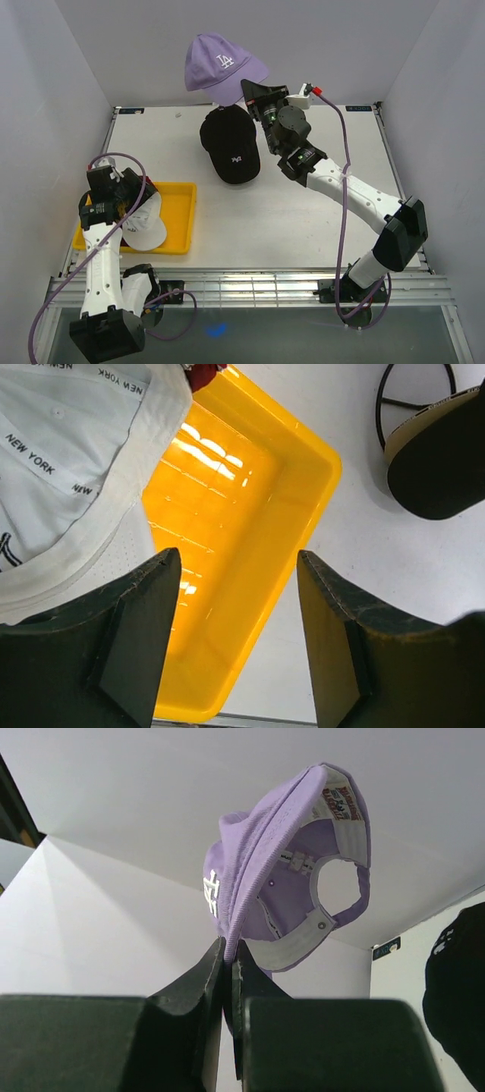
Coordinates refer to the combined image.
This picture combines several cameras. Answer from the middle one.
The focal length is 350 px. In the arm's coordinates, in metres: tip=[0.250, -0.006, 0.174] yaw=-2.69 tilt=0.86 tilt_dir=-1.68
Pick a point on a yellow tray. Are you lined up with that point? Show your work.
Yellow tray: pixel (266, 523)
Spot straight below the gripper: (147, 510)
Offset right in the picture ≈ 0.109 m
Offset up in the picture ≈ -0.021 m
Picture right, in the arm's axes = (cos(yaw), sin(yaw)) = (cos(-2.69), sin(-2.69)) = (-0.900, -0.436)
Picture up, in the arm's axes = (-sin(yaw), cos(yaw)) = (0.436, -0.900)
Move = offset right × picture right + offset up × picture up = 0.109 × (-0.900, -0.436) + (-0.021) × (0.436, -0.900) = (-0.107, -0.029) m
Target = tip + move = (0.250, -0.006) + (-0.107, -0.029) = (0.143, -0.035) m
Distance to move = √((-0.107)² + (-0.029)²) = 0.111 m
Lined up (within 0.02 m)? 0.111 ≥ 0.02, so no
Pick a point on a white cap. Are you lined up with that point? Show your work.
White cap: pixel (51, 434)
Spot straight below the gripper: (147, 510)
Offset right in the picture ≈ -0.060 m
Offset up in the picture ≈ 0.056 m
Picture right, in the arm's axes = (cos(yaw), sin(yaw)) = (cos(-2.69), sin(-2.69)) = (-0.900, -0.436)
Picture up, in the arm's axes = (-sin(yaw), cos(yaw)) = (0.436, -0.900)
Move = offset right × picture right + offset up × picture up = -0.060 × (-0.900, -0.436) + 0.056 × (0.436, -0.900) = (0.078, -0.024) m
Target = tip + move = (0.250, -0.006) + (0.078, -0.024) = (0.328, -0.030) m
Distance to move = √(0.078² + (-0.024)²) = 0.082 m
Lined up (within 0.02 m)? 0.082 ≥ 0.02, so no
